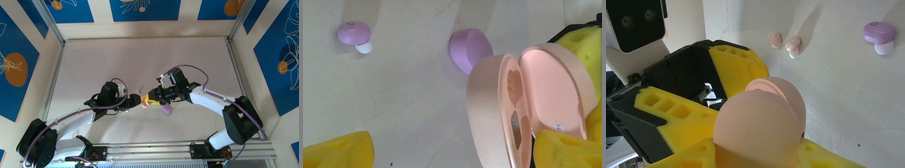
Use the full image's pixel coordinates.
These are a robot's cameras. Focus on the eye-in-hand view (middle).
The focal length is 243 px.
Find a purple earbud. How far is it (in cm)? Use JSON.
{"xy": [353, 33], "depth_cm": 15.4}
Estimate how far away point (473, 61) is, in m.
0.248
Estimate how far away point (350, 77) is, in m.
0.168
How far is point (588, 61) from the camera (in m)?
0.133
